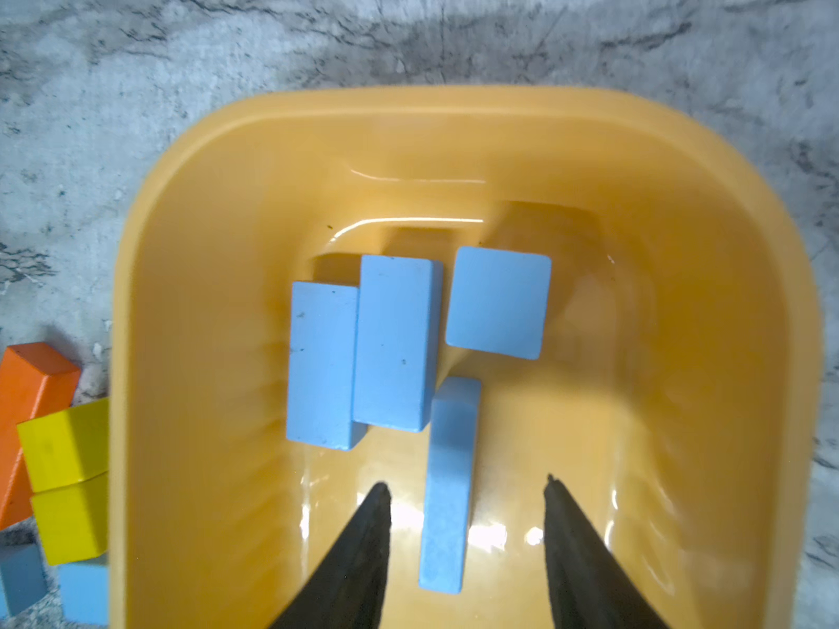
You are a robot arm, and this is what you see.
Scanning sideways across the image, starting from which edge, right or left, would the yellow tub @ (x=660, y=407) turn up later?
a: left
b: right
a
To find the blue brick @ (x=458, y=396) in the image after spotting the small yellow cube @ (x=63, y=440), should I look right or left?
a: left
b: right
b
From this camera angle, which side of the small yellow cube @ (x=63, y=440) should you avoid searching to find the blue brick @ (x=458, y=396): left or right?
a: left
b: right
a
Suppose the image is a map with north at the top. Is the blue cube @ (x=499, y=280) north of the small yellow cube @ (x=63, y=440)?
a: yes
b: no
a
